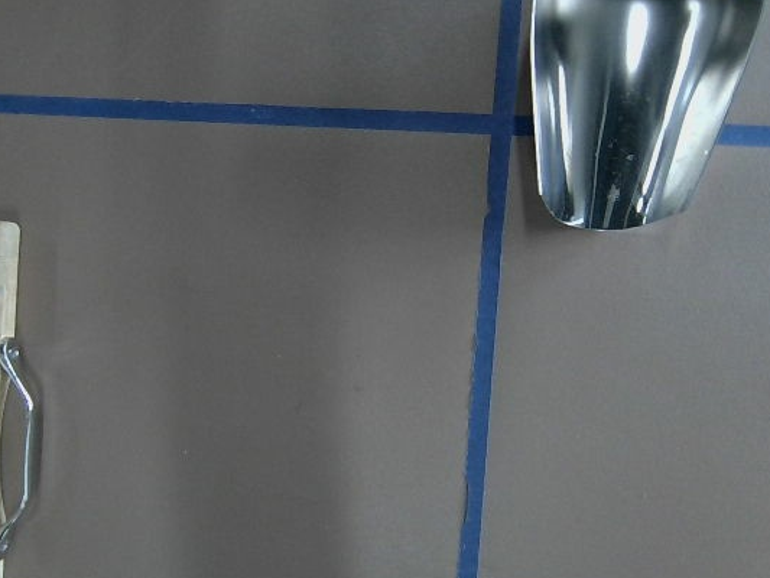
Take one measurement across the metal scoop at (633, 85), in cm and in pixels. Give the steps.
Real size ≈ 8.8 cm
Edge pixels: (532, 85), (737, 85)
Size in the image = 737 - 532 = 205 px
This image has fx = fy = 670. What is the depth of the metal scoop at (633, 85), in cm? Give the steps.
Depth = focal length · real size / size in the image = 670 · 8.8 / 205 = 28.8 cm
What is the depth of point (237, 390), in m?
0.35
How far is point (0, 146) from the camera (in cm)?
35.7
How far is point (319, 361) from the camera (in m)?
0.35
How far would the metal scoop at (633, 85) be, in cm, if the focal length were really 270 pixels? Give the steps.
Depth = focal length · real size / size in the image = 270 · 8.8 / 205 = 11.6 cm
